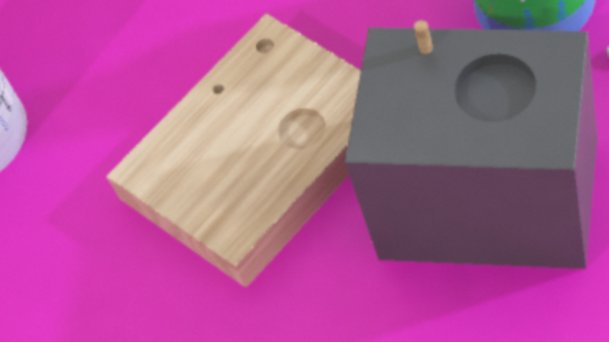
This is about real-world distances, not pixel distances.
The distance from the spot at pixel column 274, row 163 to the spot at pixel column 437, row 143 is 4 in.
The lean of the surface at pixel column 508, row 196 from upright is 0 degrees.
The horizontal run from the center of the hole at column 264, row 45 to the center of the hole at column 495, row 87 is 5 in.
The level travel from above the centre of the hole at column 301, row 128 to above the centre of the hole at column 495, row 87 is 4 in.
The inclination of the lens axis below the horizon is 55 degrees.
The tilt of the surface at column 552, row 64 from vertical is 90 degrees.
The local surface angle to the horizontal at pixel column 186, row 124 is 0 degrees.
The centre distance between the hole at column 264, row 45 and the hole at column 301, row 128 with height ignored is 2 in.
